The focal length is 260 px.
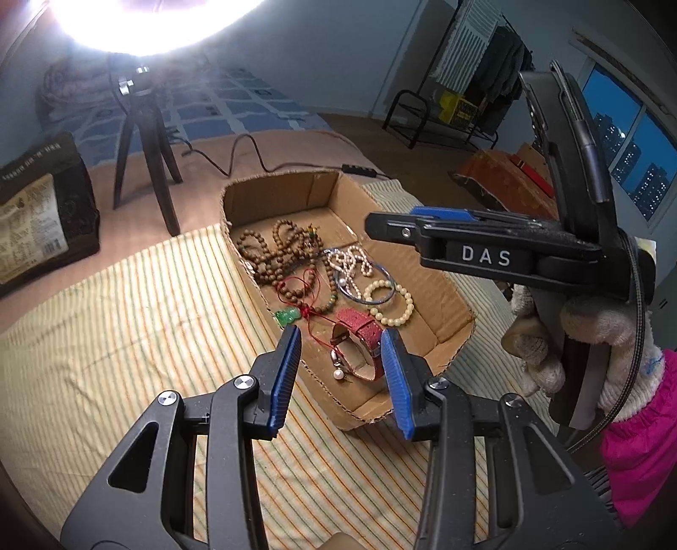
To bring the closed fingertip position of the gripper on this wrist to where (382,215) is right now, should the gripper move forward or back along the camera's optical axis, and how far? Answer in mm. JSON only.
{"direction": "forward", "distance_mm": 31}

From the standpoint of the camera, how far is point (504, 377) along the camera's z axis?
274mm

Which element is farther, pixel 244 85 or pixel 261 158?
pixel 244 85

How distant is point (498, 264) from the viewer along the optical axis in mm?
91

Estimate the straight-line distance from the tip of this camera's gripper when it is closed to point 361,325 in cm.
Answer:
6.4

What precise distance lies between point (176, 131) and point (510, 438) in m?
0.67

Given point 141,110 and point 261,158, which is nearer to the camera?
point 141,110

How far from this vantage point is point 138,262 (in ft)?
0.73

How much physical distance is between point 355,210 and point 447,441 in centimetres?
30.4

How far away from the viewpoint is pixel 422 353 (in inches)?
10.13

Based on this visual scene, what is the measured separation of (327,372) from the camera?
0.22 meters

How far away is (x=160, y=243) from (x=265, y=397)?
0.27 m

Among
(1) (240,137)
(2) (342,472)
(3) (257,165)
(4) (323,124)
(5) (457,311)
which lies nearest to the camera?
(2) (342,472)

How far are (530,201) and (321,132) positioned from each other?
1.30 meters

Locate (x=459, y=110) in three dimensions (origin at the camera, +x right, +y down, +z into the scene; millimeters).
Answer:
(976, -1274, 1672)

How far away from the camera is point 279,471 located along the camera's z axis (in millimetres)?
154

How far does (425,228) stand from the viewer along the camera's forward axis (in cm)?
10.7

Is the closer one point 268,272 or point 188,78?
point 268,272

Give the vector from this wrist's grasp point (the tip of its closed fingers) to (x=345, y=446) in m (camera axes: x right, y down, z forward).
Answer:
(0.006, 0.117, 0.052)

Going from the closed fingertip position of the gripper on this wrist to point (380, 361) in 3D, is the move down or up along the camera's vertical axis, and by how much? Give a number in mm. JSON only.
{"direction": "down", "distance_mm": 37}

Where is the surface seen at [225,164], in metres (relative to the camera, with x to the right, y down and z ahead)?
(-0.190, -0.171, 0.383)

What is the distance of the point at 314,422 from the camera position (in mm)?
190

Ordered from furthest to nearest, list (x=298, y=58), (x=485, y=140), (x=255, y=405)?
(x=485, y=140), (x=298, y=58), (x=255, y=405)

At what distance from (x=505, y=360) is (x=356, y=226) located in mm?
280

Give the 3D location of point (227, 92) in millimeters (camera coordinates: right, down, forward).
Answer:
(-387, -602, 691)

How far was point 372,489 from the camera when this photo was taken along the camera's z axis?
160 mm

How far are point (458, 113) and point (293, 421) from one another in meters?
2.29
